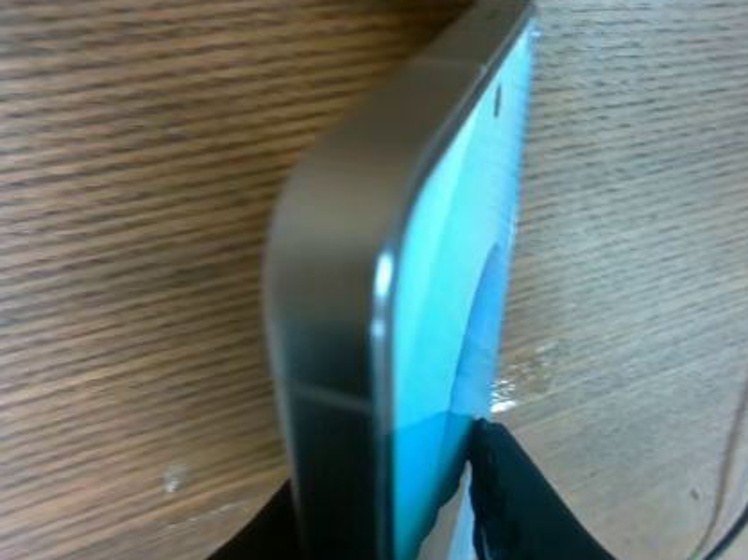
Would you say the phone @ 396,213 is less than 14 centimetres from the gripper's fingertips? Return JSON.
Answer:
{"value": true}
